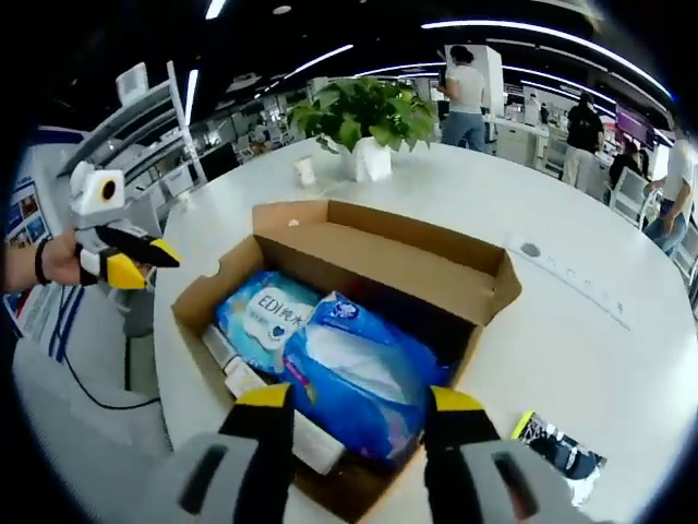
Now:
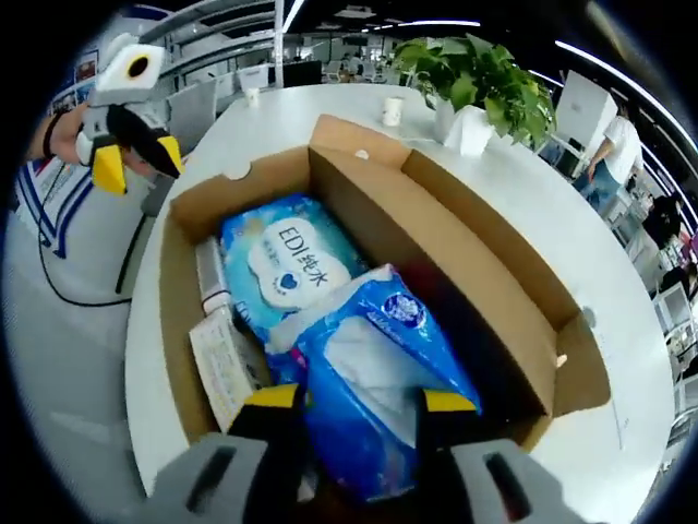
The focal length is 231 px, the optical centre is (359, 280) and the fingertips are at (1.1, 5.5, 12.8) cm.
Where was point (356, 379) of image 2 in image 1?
[340, 366]
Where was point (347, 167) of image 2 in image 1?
[285, 239]
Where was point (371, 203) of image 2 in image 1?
[309, 257]
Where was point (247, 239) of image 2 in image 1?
[237, 316]
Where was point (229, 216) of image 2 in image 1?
[218, 305]
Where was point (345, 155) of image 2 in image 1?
[281, 229]
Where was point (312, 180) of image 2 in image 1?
[266, 257]
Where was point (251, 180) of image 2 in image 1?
[224, 273]
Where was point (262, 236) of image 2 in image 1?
[247, 310]
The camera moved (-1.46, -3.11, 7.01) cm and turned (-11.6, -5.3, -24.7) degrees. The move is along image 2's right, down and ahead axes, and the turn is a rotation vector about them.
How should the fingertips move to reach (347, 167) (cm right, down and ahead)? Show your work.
Same point in image 1: (285, 239)
Lens distortion: small
Corrected for the turn = (285, 239) rotated by (11.6, 5.3, 24.7) degrees = (338, 166)
Disparity in x = 338 - 347 = -9 px, too small to triangulate
Estimated depth ≈ 18.9 cm
Right of the camera ≈ -1.1 cm
Down from the camera ≈ -10.2 cm
From the fingertips = (right, down, depth) - fingertips = (-1.1, -10.2, 18.9) - (1.1, 5.5, 12.8) = (-2.2, -15.7, 6.1) cm
Would closing now pinch that exact spot? no
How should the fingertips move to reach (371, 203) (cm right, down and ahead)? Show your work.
Same point in image 1: (309, 257)
Lens distortion: too large to triangulate
Estimated depth ≈ 15.8 cm
Right of the camera ≈ 0.9 cm
Down from the camera ≈ -5.5 cm
From the fingertips = (right, down, depth) - fingertips = (0.9, -5.5, 15.8) - (1.1, 5.5, 12.8) = (-0.2, -11.0, 3.0) cm
Would closing now pinch that exact spot? no
